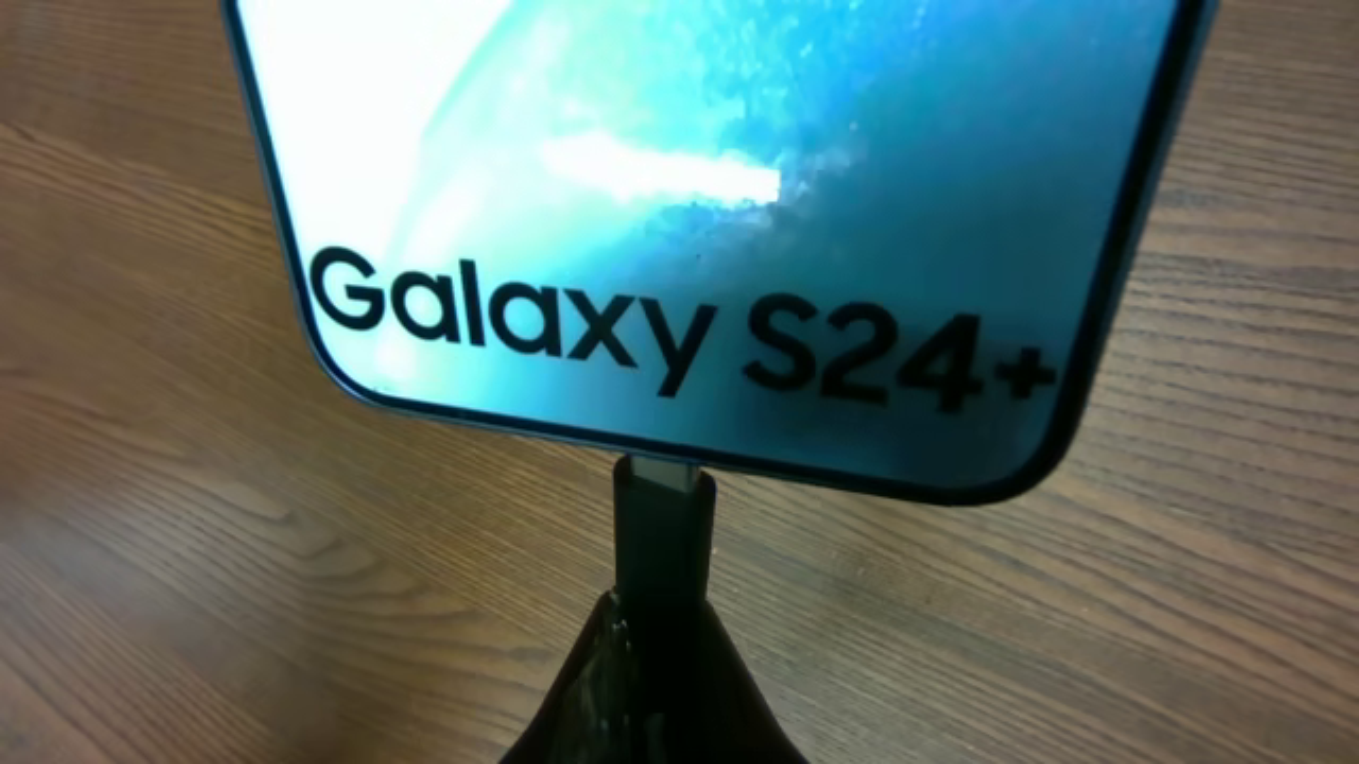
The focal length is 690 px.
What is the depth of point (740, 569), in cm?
31.1
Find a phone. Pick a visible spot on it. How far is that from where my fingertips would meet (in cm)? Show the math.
Where the fingertips would meet: at (671, 631), depth ≈ 9.5 cm
Phone: at (725, 234), depth ≈ 5.7 cm
Forward = object depth − fingertip depth = 5.7 − 9.5 = -3.8 cm
Right of the fingertips ≈ 0.4 cm
Down from the fingertips ≈ -4.7 cm
Total distance = √(forward² + right² + down²) = √((-3.8)² + 0.4² + (-4.7)²) = 6.1 cm
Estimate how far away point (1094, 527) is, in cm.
26.7
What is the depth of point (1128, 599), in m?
0.26
